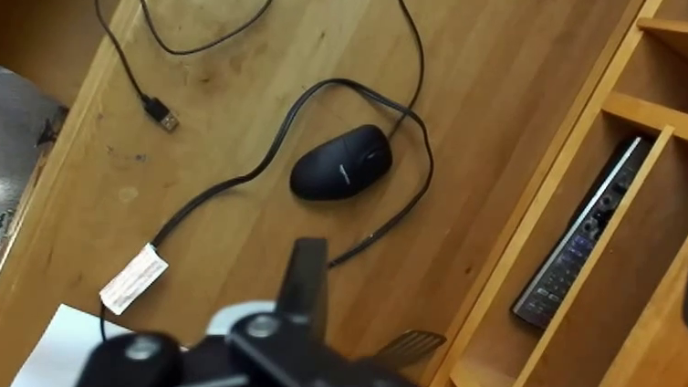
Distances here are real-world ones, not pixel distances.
dist pixel [279, 145] to pixel [92, 110]	170 millimeters
excess range of pixel [463, 307] relative to pixel [127, 346]	639 millimeters
further back: pixel [416, 15] or pixel [3, 98]	Pixel [3, 98]
